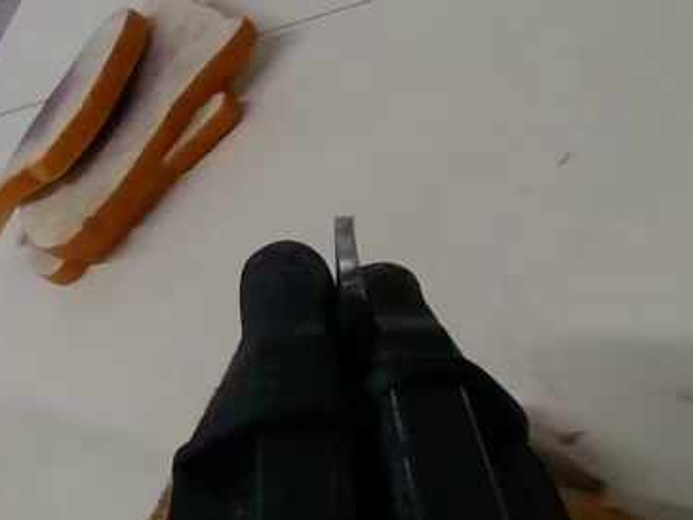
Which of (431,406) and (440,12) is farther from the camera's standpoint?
(440,12)

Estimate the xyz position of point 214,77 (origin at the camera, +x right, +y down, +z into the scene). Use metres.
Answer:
(-0.055, -0.076, 0.309)

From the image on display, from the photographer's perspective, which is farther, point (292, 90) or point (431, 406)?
point (292, 90)

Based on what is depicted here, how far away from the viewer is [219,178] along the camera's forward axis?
305 millimetres

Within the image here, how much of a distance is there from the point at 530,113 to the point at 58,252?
0.715ft

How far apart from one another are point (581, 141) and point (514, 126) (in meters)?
0.022

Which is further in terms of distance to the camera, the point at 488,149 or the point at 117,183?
the point at 117,183

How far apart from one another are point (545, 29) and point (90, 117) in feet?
0.658

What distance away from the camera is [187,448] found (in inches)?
2.65

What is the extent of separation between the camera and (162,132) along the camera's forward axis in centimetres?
31.1

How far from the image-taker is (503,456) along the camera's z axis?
0.226 ft

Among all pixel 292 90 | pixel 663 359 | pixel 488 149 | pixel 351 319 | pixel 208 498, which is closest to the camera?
pixel 208 498

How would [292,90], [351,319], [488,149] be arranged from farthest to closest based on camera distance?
[292,90]
[488,149]
[351,319]

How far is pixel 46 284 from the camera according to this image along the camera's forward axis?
37.5 centimetres

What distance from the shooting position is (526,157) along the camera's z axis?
0.207 metres

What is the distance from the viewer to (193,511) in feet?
0.206

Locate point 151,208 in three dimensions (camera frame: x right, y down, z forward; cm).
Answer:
(-8.8, -2.3, 33.2)

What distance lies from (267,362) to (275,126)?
233 millimetres

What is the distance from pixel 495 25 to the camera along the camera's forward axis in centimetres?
23.9

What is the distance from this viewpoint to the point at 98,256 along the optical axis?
0.335m

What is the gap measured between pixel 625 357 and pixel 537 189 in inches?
2.07

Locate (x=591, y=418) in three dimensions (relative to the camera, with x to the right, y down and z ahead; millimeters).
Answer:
(50, 33, 164)

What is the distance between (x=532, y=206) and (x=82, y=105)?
21.5cm
